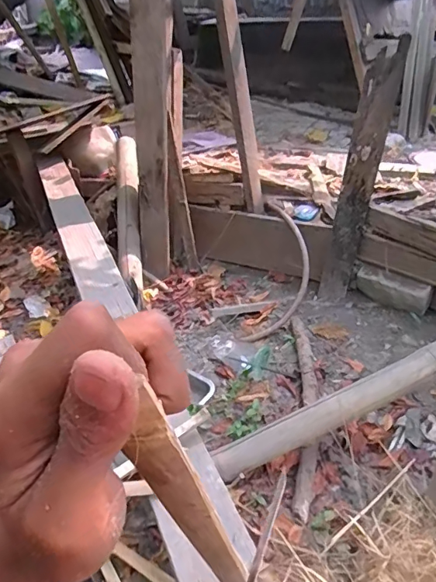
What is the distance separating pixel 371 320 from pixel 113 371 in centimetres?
129.0

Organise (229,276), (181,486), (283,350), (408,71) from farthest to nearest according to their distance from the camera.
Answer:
(408,71), (229,276), (283,350), (181,486)

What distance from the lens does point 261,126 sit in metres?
2.40

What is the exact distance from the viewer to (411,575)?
700 mm

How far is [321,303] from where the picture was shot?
4.646 ft

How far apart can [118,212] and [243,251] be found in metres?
0.48

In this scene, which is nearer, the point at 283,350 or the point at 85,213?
the point at 283,350

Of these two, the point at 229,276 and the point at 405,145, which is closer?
the point at 229,276

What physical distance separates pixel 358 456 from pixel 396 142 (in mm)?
1659

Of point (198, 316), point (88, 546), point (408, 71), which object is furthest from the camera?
point (408, 71)

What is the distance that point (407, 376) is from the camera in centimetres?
90.4

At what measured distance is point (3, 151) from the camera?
78.50 inches

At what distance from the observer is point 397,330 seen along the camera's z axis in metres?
1.27

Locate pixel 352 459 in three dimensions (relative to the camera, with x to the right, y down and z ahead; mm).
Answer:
(281, 351, 974)

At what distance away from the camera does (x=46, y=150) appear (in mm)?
1972

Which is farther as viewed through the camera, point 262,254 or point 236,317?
point 262,254

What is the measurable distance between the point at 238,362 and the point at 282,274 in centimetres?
41.5

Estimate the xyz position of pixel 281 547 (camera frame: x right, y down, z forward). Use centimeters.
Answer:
(11.0, 44.7, 81.3)

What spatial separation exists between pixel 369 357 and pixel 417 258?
0.29m

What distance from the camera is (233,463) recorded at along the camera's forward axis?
0.92m

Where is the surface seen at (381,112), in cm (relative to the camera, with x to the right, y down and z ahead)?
(40.9, -44.7, 116.6)

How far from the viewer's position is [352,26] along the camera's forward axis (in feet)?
6.58

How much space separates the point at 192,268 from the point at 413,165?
93.8 centimetres
